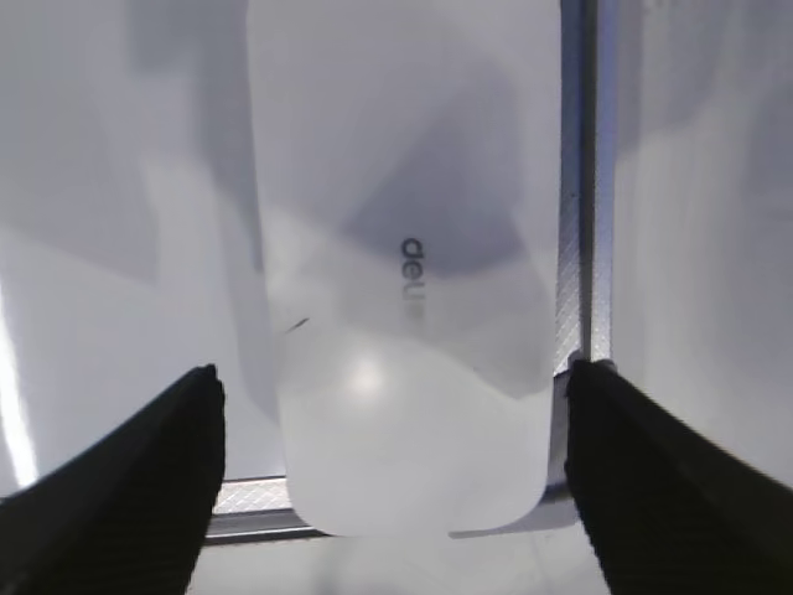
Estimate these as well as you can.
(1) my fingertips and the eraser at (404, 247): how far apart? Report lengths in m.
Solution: Roughly 0.031 meters.
